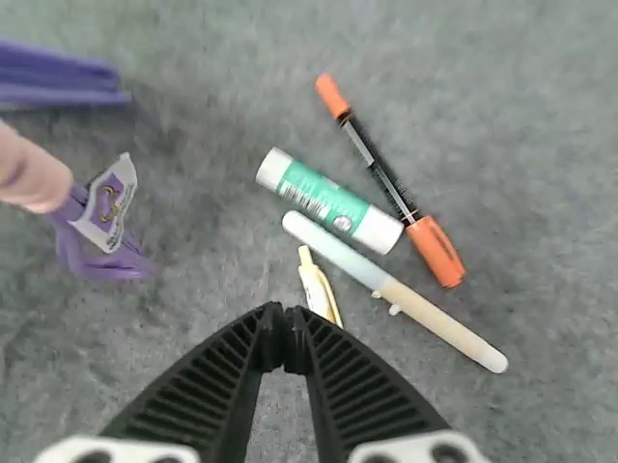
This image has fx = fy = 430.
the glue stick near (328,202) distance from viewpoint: 22.6 cm.
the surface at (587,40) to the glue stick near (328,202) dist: 21.8 cm.
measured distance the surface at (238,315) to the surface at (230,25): 17.0 cm.
